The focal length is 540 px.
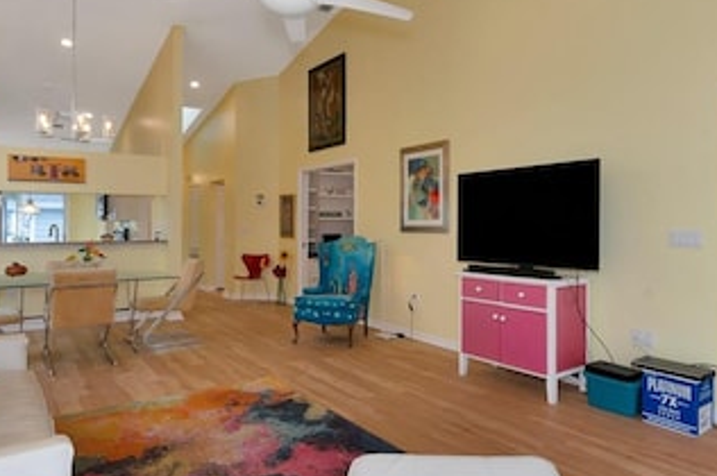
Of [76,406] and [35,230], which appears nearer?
[76,406]

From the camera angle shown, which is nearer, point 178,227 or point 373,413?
point 373,413

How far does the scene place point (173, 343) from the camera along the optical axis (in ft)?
18.5

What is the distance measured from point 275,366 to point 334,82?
362 centimetres

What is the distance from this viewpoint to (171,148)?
7.08 metres

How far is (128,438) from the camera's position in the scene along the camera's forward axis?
127 inches

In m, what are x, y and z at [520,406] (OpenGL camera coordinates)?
(1.11, -1.13, -3.55)

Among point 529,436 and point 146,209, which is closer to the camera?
point 529,436

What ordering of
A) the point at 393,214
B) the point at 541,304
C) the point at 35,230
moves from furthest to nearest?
the point at 35,230
the point at 393,214
the point at 541,304

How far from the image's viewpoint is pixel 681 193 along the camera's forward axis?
3.31 m

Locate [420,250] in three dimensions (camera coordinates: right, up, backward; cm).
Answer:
(67, -13, -545)

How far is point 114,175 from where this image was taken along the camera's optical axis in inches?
275

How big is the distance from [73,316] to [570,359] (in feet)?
13.1

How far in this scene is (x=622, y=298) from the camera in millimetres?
3656

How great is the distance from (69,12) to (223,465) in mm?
5650

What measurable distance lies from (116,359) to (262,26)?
4260 millimetres

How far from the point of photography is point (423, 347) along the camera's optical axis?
17.3ft

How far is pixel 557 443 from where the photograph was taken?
9.74 feet

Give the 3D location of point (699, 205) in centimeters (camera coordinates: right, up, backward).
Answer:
(216, 21, -322)

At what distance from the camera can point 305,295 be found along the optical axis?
18.8ft

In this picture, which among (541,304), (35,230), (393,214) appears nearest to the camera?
(541,304)

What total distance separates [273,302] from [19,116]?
6.27m

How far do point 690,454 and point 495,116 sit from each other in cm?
289
